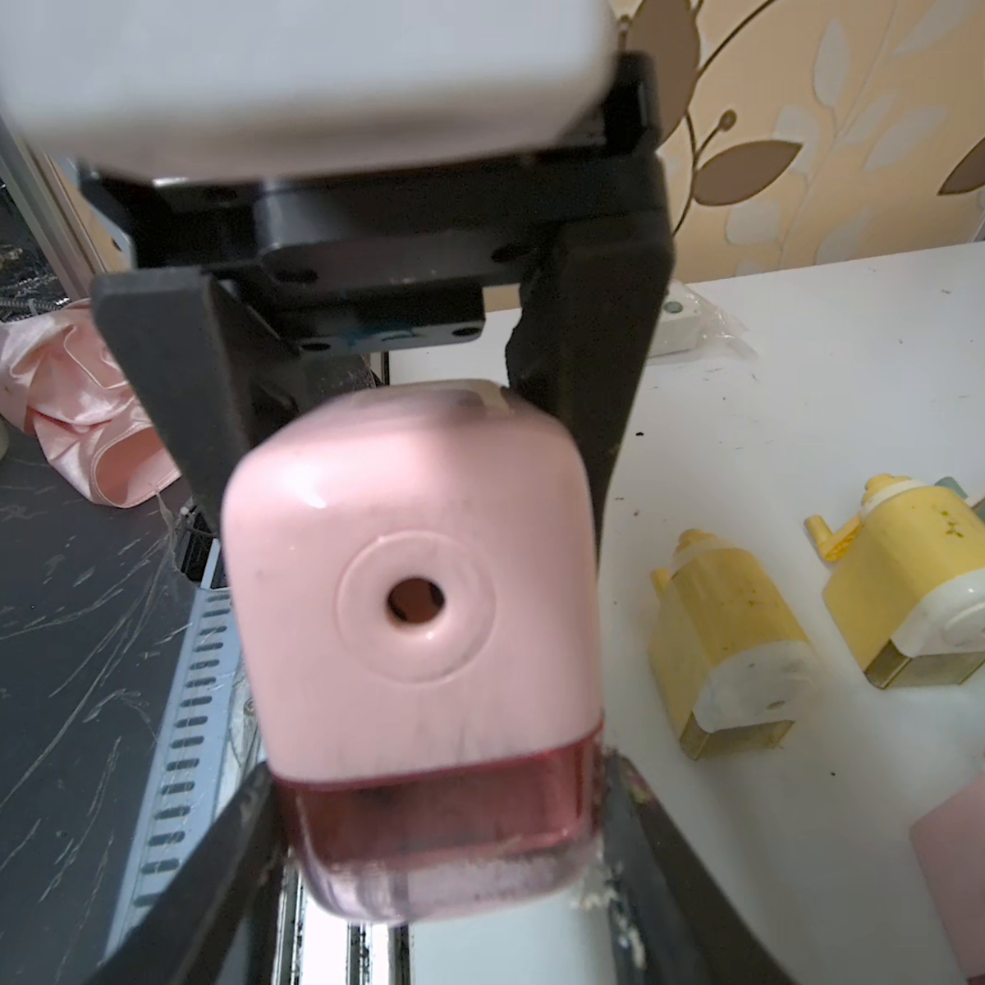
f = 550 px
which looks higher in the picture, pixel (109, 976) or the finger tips the finger tips
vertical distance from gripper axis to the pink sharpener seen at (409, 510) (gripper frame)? 5.1 cm up
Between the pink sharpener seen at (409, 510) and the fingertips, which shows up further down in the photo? the fingertips
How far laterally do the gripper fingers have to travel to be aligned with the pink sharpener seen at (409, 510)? 0.5 cm to the left
